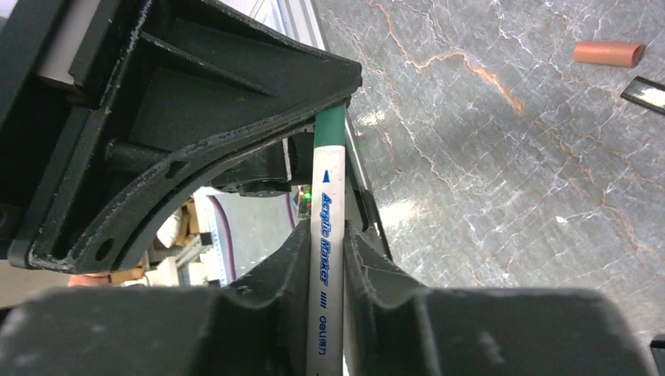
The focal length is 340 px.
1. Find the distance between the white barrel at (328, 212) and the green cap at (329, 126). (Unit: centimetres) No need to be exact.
approx 4 cm
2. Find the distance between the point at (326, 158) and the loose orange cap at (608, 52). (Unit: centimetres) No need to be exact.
approx 19 cm
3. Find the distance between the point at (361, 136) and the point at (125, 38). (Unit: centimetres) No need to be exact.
approx 29 cm
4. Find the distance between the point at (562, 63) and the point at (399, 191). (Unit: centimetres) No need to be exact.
approx 17 cm
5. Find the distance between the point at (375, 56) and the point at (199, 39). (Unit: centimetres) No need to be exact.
approx 26 cm
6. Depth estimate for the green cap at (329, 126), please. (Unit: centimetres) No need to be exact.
14 cm, roughly.
